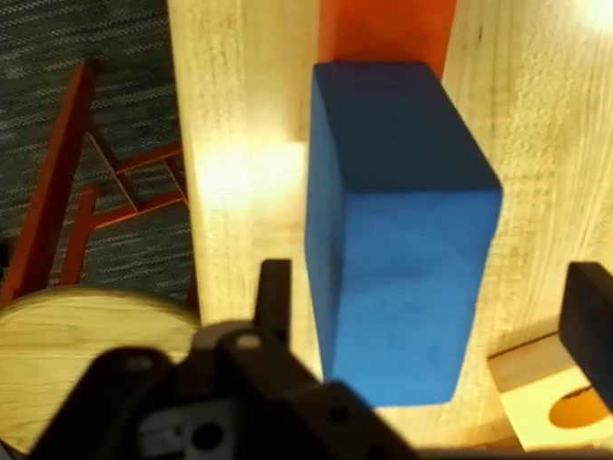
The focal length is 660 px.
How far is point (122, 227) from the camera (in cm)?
146.8
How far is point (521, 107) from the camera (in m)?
0.26
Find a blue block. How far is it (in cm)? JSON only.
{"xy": [405, 193], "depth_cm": 14.3}
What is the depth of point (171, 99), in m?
1.32
